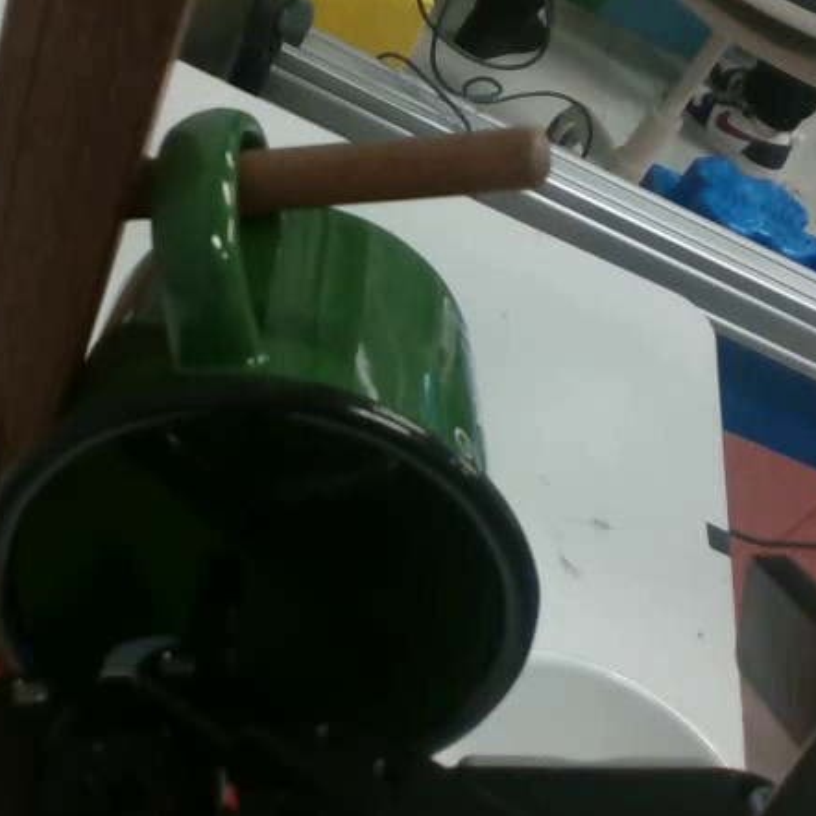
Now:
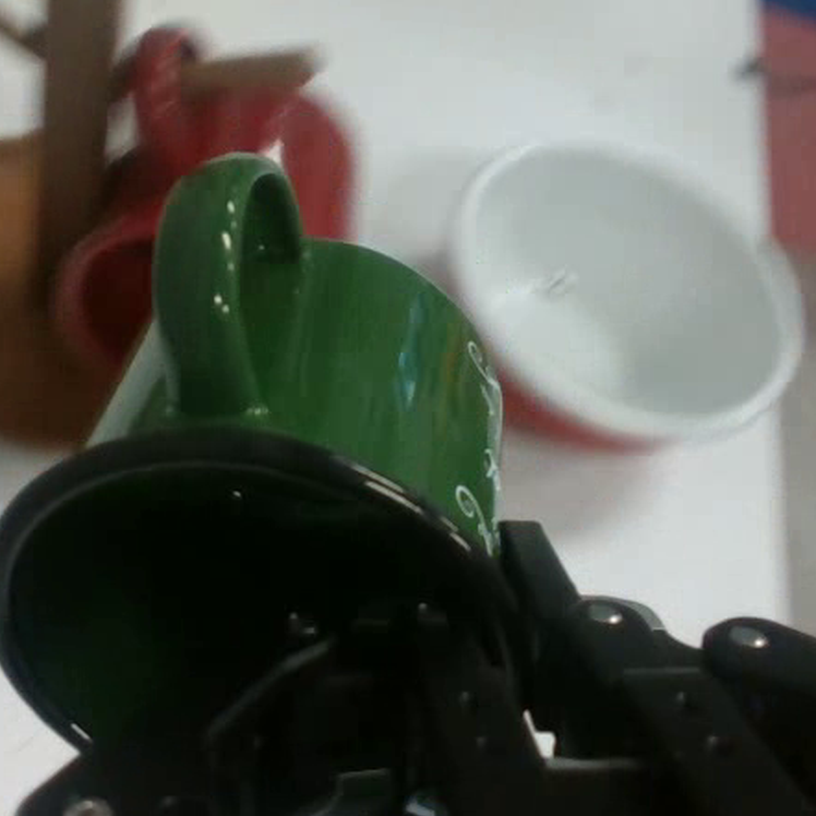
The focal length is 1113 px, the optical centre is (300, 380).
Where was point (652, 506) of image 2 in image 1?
out of view
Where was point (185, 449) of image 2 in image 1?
moved
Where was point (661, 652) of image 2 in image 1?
on the gripper
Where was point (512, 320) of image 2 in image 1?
out of view
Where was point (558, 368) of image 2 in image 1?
out of view
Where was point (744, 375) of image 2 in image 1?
out of view
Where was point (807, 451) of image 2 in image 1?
out of view
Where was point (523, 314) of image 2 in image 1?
out of view
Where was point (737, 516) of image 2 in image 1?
out of view
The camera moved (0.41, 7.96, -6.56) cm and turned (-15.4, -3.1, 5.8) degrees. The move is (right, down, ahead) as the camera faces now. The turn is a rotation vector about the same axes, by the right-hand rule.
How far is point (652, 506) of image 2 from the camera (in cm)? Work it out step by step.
Same point in image 1: out of view, so can't triangulate
Depth ≈ 48.7 cm
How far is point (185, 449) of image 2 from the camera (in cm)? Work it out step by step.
Same point in image 1: it moved, so can't triangulate
Depth ≈ 13.4 cm
